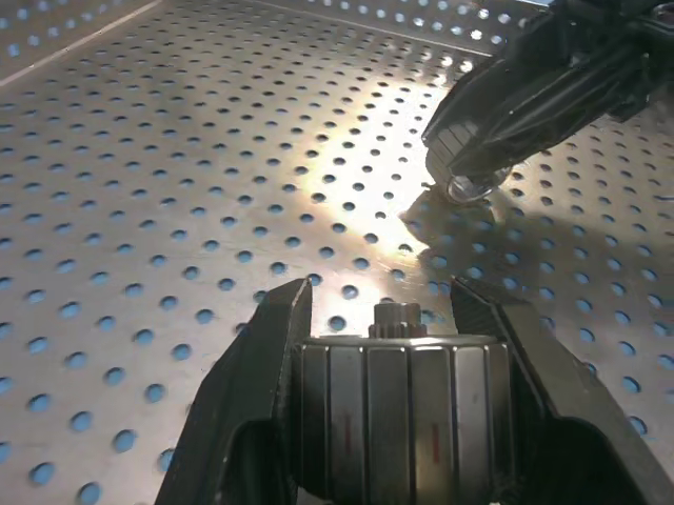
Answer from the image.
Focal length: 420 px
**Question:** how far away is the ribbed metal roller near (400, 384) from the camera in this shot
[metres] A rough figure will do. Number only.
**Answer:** 0.07

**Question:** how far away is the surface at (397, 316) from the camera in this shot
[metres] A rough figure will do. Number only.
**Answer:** 0.08

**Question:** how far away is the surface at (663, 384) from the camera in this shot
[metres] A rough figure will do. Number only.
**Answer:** 0.14

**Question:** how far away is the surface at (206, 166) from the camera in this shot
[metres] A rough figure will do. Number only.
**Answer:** 0.20

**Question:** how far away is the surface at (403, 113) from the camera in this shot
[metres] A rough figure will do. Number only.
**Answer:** 0.25

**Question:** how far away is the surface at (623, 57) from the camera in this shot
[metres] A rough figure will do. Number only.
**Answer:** 0.14

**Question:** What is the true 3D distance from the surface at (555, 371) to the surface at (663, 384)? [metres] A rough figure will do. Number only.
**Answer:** 0.11

